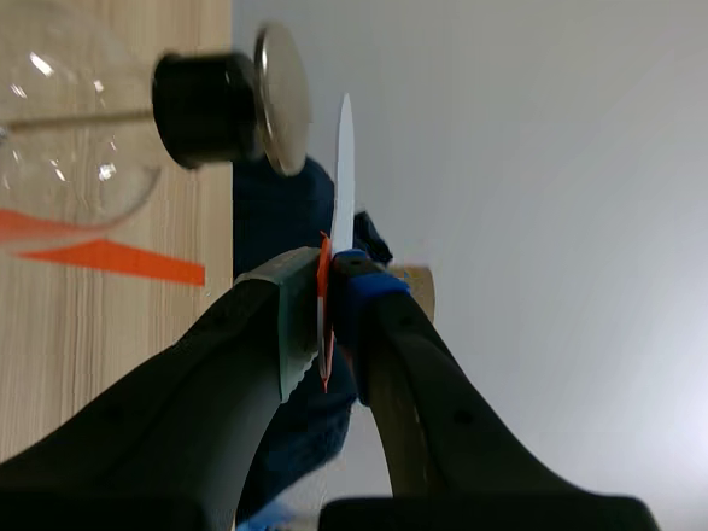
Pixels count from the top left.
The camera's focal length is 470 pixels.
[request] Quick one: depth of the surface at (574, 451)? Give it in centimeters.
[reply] 149.9 cm.
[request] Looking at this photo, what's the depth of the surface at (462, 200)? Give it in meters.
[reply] 0.965 m.
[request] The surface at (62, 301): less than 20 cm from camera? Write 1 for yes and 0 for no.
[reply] 0
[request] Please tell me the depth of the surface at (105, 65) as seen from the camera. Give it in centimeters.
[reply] 30.1 cm.
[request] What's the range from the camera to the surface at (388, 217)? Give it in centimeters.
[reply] 100.3 cm.
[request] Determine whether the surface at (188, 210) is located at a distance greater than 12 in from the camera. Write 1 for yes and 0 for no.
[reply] 1
